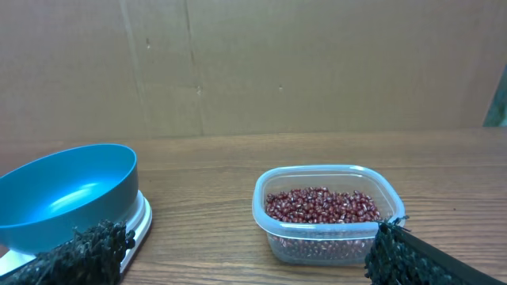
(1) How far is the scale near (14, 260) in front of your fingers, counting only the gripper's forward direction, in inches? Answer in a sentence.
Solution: The fingertips would draw even with the scale near (14, 260) after a forward move of 5.5 in.
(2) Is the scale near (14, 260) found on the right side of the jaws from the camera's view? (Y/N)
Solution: N.
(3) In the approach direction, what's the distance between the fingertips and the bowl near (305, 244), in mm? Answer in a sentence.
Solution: Along where the gripper points, the separation between its tips and the bowl near (305, 244) is 121 mm.
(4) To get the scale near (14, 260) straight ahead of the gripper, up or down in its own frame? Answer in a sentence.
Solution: In the gripper's frame, pointing straight at the scale near (14, 260) requires the gripper to move down.
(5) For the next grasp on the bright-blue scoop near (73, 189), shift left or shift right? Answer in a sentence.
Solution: Relative to the end effector, the bright-blue scoop near (73, 189) falls on the left.
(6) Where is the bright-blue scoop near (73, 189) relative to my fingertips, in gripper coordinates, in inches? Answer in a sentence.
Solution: The TCP reaches the bright-blue scoop near (73, 189) after a tool-frame translation of 10.2 in left, 5.8 in down and 9.2 in forward.
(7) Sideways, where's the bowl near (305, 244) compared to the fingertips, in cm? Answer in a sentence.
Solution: The side offset from the fingertips to the bowl near (305, 244) works out to 5.4 cm right.
